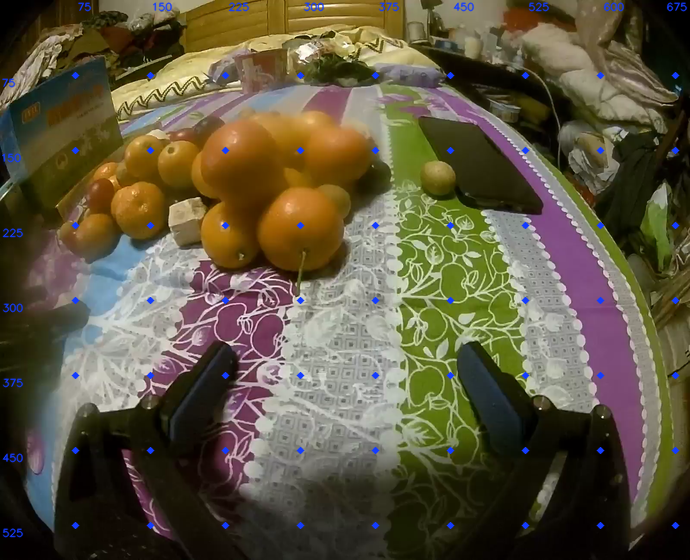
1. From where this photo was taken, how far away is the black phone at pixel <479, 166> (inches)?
7 inches.
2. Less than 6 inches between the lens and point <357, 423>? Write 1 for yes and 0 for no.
1
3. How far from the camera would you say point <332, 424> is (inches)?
3 inches.
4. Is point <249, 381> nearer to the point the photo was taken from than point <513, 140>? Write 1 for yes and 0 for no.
1
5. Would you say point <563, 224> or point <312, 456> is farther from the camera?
Point <563, 224>.
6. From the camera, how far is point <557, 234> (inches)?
6 inches.
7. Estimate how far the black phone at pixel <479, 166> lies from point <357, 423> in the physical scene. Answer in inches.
8 inches.
